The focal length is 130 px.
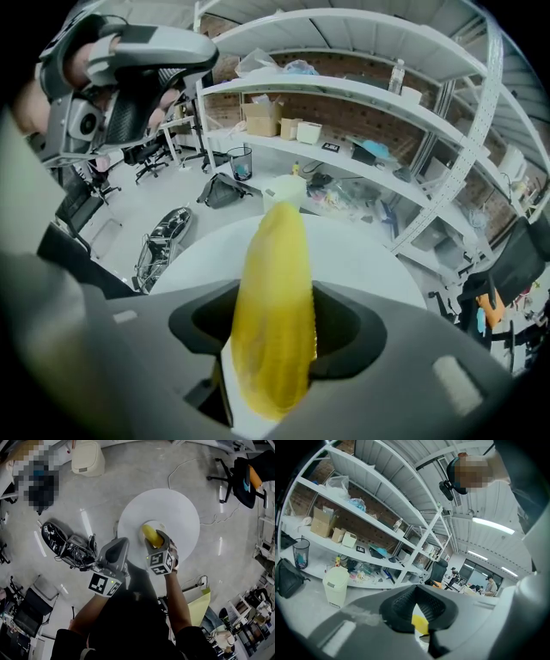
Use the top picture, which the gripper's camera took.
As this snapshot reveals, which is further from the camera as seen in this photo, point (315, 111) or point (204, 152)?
point (204, 152)

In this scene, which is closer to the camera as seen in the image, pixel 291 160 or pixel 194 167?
pixel 291 160

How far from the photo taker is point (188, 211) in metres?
1.026

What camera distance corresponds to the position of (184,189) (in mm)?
1402

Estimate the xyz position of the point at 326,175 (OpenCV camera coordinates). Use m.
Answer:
(0.496, -0.427, 1.233)

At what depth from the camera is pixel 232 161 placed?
3.613 feet

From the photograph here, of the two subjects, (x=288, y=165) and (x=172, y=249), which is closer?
(x=172, y=249)

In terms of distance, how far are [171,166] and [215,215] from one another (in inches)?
67.99

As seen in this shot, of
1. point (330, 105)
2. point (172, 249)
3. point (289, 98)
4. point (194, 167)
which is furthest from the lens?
point (194, 167)

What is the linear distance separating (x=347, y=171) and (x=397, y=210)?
65.3cm

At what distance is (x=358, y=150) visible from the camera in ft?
2.112

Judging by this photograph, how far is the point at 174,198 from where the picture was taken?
1283 mm

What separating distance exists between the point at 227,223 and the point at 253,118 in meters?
0.869

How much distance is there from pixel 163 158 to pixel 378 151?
3467 millimetres

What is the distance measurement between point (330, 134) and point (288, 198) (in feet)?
3.039

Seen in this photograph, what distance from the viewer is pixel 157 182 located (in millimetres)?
1520

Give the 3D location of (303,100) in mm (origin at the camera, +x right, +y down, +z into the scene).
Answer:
(264, -1148, 1016)

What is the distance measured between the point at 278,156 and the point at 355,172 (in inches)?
42.03

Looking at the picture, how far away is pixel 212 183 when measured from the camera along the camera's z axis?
1291 millimetres

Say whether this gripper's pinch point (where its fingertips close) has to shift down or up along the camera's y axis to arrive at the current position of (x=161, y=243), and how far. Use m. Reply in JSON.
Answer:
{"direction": "down", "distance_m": 0.142}

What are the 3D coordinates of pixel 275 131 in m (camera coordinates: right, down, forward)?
(-0.012, -0.640, 0.873)

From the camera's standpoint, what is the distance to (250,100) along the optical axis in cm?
125.3

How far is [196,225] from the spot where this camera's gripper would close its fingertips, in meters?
1.184

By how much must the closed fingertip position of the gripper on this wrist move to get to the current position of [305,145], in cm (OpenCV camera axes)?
(19.6, -52.7, 68.1)

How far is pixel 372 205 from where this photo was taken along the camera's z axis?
3.362 ft

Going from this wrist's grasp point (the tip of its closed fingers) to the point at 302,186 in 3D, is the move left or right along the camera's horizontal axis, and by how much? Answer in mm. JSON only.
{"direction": "right", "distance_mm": 176}

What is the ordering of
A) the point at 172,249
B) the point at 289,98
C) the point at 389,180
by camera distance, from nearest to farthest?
the point at 389,180, the point at 172,249, the point at 289,98
